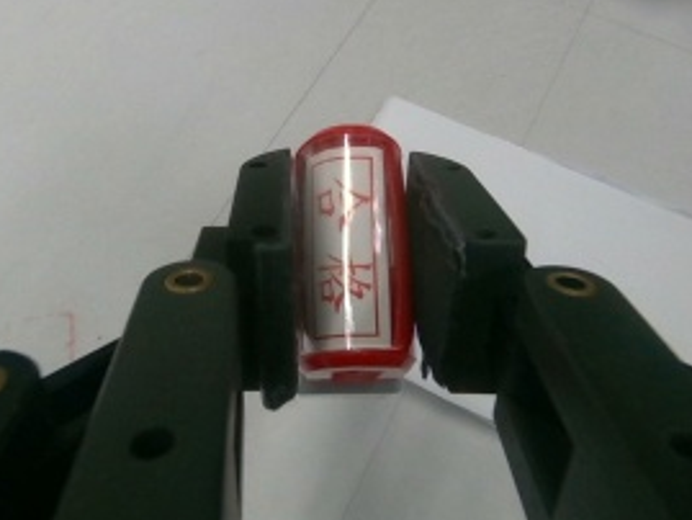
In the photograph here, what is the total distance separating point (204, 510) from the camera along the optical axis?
0.153ft

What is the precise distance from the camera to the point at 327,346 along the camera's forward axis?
101 millimetres

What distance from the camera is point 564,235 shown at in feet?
0.714

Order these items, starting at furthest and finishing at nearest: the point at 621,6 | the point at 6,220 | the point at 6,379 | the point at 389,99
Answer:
the point at 621,6 > the point at 389,99 > the point at 6,220 > the point at 6,379

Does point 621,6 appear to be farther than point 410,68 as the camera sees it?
Yes

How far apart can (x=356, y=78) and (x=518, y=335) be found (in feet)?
0.621

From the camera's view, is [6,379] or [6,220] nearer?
[6,379]

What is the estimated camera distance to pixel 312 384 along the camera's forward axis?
0.106 metres

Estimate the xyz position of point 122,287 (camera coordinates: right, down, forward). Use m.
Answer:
(-0.083, 0.010, 0.201)

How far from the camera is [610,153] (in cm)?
23.8

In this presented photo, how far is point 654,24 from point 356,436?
0.785ft

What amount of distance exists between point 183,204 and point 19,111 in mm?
88

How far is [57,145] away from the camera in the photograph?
0.736 ft

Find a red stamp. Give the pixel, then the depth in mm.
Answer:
(351, 263), 103 mm

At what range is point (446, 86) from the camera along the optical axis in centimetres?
24.8

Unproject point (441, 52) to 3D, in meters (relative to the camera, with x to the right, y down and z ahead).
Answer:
(0.043, -0.094, 0.256)

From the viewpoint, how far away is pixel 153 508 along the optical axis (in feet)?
0.153

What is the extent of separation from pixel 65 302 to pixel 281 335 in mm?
143
